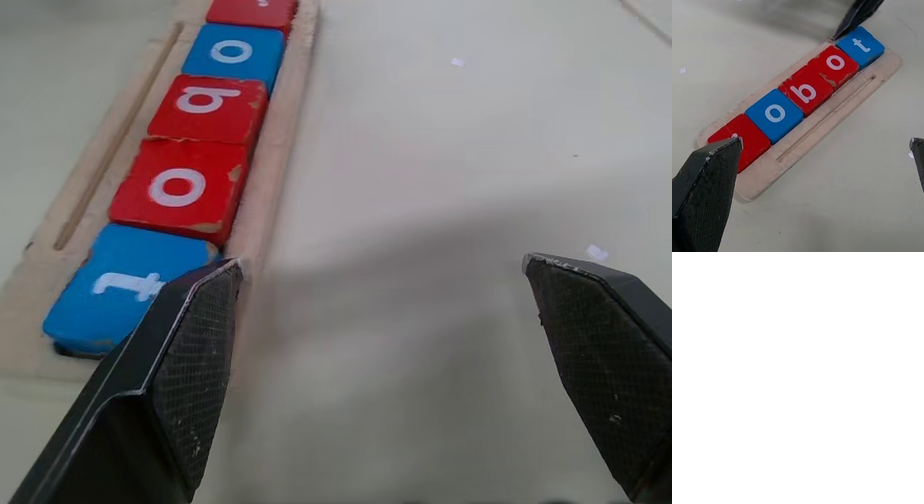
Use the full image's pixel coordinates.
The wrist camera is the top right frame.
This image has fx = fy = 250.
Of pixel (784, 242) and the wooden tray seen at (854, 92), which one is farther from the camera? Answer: The wooden tray seen at (854, 92).
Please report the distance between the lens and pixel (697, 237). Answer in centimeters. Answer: Roughly 6.4 cm.
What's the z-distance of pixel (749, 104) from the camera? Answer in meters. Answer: Roughly 0.185 m.
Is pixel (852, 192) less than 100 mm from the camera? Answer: No.
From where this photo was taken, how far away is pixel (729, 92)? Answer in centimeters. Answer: Roughly 18.9 cm.
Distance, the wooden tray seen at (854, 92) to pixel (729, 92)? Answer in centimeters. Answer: Roughly 9.6 cm.
